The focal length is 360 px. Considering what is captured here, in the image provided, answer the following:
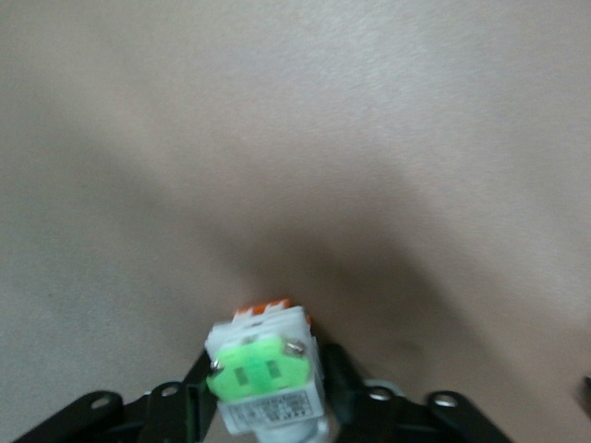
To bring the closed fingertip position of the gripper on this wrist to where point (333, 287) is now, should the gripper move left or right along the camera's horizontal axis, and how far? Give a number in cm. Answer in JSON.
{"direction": "right", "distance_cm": 2.4}

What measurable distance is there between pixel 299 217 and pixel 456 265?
6.3cm

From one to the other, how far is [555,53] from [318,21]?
7.9 cm

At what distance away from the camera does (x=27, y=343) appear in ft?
0.537

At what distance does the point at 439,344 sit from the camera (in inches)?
5.71

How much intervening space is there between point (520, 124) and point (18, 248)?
204 mm

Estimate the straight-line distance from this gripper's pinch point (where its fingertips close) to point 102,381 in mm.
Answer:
82

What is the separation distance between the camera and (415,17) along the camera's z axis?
117 millimetres

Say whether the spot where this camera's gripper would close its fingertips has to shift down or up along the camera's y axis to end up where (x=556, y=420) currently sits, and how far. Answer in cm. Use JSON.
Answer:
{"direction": "down", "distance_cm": 1.9}

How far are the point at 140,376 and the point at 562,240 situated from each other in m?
0.184

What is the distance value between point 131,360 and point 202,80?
4.91 inches

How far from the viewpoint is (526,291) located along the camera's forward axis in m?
0.137

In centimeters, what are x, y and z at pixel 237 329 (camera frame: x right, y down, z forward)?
(-2.2, 3.8, 13.0)

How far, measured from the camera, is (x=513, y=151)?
0.125m

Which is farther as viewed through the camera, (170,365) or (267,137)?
(170,365)

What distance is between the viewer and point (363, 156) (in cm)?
13.0

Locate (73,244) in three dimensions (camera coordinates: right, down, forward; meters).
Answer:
(-0.095, 0.008, 0.149)

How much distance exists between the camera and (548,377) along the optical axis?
14.4cm

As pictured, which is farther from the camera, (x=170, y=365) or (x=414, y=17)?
(x=170, y=365)

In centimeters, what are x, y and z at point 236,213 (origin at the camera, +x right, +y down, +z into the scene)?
(-2.4, -0.5, 13.9)

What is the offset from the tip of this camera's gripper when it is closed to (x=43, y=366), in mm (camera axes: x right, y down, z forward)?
(-109, 4, 2)

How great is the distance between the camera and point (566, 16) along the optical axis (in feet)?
0.373

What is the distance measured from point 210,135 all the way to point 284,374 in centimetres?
8.9

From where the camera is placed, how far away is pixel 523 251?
13.3 centimetres
